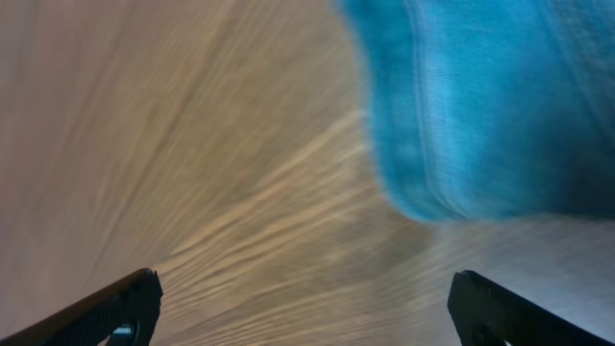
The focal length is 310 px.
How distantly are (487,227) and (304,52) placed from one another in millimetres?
142

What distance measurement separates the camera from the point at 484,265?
15.5 cm

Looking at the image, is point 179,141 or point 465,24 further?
point 179,141

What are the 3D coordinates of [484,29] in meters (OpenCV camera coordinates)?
(0.082, -0.065, 0.141)

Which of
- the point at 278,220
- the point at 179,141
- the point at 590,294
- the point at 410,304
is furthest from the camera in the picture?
the point at 179,141

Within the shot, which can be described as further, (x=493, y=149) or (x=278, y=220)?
(x=278, y=220)

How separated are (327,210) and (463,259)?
82mm

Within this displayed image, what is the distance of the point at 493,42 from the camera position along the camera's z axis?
5.50 inches

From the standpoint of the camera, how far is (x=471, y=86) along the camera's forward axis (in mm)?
147

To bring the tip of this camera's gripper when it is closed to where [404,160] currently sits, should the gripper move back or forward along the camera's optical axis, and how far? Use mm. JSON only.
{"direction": "forward", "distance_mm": 75}

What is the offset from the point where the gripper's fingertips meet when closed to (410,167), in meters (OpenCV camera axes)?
(0.057, -0.037, 0.073)

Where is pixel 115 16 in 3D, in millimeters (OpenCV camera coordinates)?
(-187, -153, 305)

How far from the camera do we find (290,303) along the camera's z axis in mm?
230

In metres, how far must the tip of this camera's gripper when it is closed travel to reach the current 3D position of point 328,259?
0.12

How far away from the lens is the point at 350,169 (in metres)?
0.19

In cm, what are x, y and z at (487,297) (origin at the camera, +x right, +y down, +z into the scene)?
(4.5, 3.1, 7.6)

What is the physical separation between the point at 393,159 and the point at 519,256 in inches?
2.96

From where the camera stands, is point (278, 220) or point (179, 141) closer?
point (278, 220)

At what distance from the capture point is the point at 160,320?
1.104ft

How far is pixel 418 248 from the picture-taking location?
17.2 centimetres

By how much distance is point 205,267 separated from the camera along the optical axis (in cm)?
28.0

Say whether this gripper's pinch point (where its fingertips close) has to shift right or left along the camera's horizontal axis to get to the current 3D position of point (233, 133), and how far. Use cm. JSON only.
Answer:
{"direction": "left", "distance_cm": 5.5}

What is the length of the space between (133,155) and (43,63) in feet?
0.77

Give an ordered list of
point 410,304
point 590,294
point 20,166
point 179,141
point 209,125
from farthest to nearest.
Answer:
point 20,166, point 179,141, point 209,125, point 410,304, point 590,294

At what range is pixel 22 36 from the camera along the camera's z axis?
1.432 feet

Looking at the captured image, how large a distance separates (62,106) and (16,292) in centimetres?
51.6

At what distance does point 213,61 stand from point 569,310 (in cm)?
25.9
